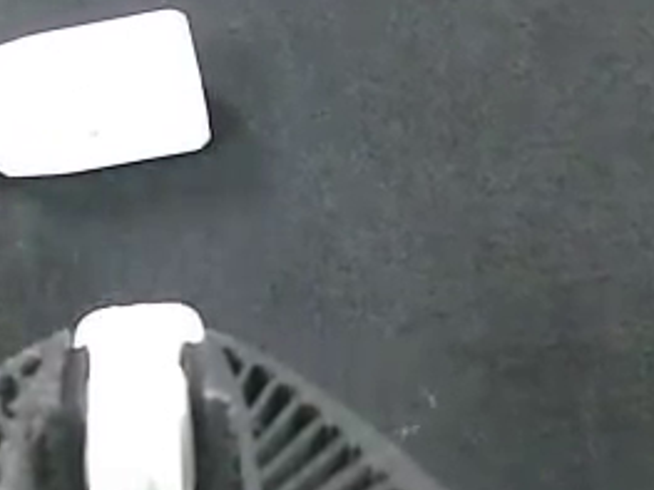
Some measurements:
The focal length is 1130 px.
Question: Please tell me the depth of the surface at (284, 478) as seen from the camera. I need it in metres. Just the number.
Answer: 0.106

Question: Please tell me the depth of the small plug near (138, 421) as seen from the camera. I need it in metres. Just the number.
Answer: 0.120

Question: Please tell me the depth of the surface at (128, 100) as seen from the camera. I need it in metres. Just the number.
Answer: 0.226

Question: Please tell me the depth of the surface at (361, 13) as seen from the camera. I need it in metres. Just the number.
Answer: 0.261

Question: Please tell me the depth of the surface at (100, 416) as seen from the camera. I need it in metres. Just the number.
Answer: 0.121

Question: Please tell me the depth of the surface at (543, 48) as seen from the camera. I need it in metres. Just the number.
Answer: 0.260

